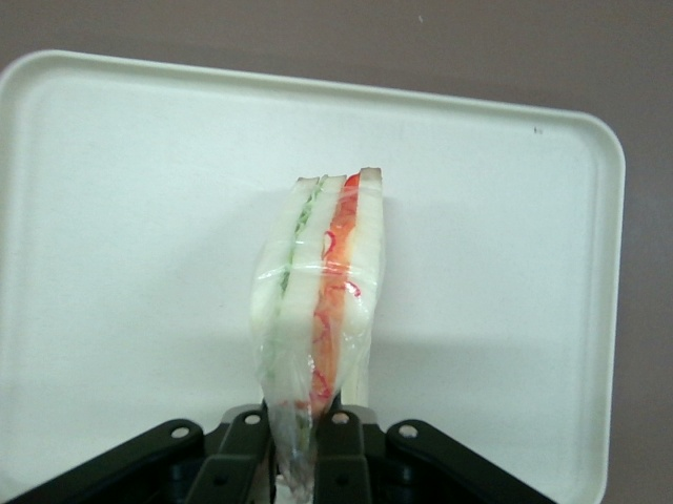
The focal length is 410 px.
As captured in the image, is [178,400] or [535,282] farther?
[535,282]

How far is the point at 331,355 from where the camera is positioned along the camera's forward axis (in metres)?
0.125

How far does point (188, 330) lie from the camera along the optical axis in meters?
0.241

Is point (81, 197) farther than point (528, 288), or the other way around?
point (528, 288)

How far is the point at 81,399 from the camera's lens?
23.4 cm

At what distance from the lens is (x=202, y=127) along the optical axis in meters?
0.243

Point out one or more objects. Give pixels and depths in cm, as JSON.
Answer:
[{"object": "tray", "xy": [126, 210], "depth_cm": 23.8}, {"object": "sandwich", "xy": [321, 284], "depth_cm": 13.3}]

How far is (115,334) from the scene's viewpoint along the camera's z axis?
0.236 meters

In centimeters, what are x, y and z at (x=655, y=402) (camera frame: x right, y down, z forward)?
(21.1, 9.7, 27.1)

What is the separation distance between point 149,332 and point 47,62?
165 millimetres

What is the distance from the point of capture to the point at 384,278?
0.830 feet

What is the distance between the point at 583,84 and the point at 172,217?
0.279 meters

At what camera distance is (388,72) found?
0.257 m

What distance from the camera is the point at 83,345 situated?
23.4 cm

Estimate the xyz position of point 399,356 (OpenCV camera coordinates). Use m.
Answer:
(0.037, 0.062, 0.253)

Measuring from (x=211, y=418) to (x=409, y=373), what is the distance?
0.401 ft

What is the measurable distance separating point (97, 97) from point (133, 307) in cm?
12.5

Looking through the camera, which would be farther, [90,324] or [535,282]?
[535,282]
